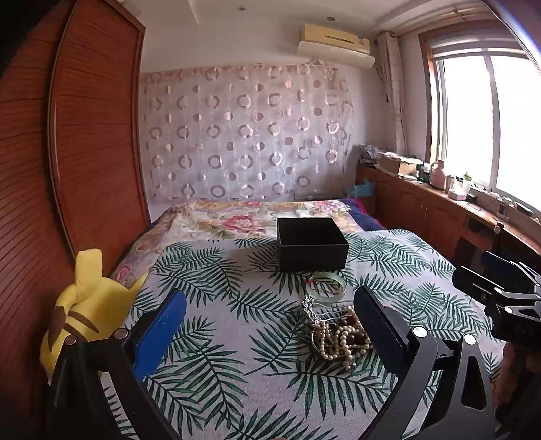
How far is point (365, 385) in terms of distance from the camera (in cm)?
17.4

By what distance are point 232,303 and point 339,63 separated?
100.86 inches

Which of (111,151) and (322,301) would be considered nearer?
(322,301)

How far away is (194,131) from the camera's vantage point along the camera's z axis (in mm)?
1865

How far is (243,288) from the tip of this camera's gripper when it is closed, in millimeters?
226

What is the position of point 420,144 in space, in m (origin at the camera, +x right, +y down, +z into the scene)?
(1.532, -0.870, 1.572)

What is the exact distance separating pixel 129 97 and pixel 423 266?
1.546m

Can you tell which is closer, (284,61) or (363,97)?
(284,61)

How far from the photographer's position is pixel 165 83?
1573 mm

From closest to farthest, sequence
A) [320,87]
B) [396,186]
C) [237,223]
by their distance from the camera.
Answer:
[237,223]
[396,186]
[320,87]

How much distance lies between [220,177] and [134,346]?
7.203 ft

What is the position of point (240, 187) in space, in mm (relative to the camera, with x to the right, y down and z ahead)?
(-321, -465, 2188)

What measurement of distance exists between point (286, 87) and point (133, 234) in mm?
1940

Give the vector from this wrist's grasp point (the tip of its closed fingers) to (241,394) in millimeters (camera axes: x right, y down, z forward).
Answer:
(-32, 146, 45)

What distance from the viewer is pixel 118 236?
883 millimetres

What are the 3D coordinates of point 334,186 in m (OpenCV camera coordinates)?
(0.748, -0.504, 2.288)

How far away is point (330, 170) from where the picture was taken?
2.199 metres

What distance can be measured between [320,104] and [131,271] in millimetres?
2213

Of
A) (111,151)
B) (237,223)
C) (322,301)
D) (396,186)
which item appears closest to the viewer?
(322,301)

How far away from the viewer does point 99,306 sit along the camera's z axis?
390mm

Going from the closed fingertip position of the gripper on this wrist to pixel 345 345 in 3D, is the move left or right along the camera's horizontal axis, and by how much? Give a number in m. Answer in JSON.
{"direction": "right", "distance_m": 0.091}

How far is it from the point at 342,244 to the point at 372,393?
254 mm

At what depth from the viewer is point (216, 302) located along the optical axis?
12.16 inches

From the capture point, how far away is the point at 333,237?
17.45 inches

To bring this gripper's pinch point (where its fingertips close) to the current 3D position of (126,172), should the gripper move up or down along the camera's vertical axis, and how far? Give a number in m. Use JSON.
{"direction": "up", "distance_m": 0.372}

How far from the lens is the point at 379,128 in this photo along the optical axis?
2.037 m
